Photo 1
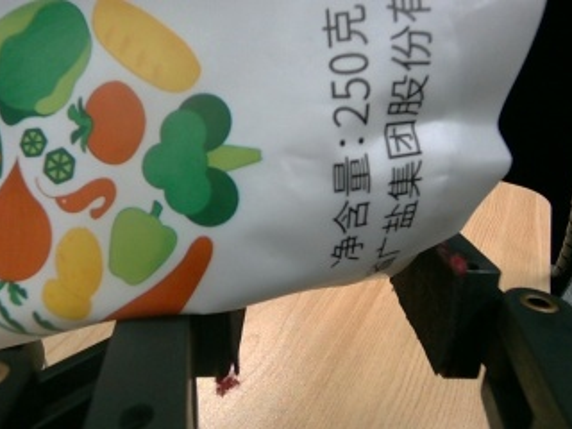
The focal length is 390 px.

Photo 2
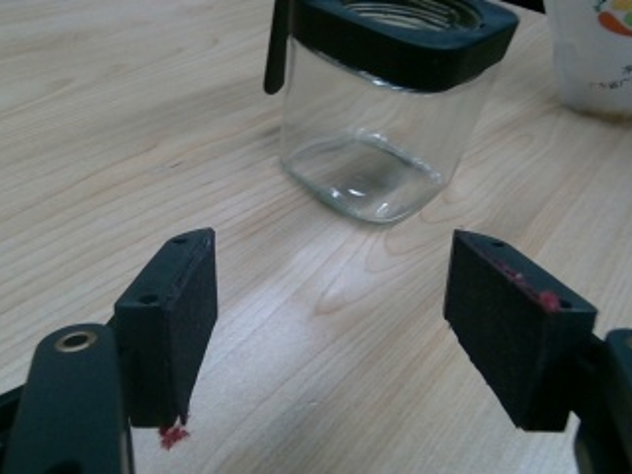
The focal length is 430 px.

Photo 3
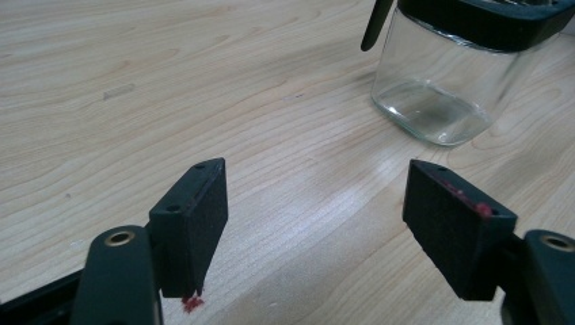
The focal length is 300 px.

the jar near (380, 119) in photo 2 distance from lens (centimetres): 16
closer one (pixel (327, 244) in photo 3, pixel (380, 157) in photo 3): pixel (327, 244) in photo 3
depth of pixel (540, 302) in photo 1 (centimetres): 7
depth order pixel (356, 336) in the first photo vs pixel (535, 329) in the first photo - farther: pixel (356, 336) in the first photo
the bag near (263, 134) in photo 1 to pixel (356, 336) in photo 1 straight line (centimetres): 17
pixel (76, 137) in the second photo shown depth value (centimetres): 22
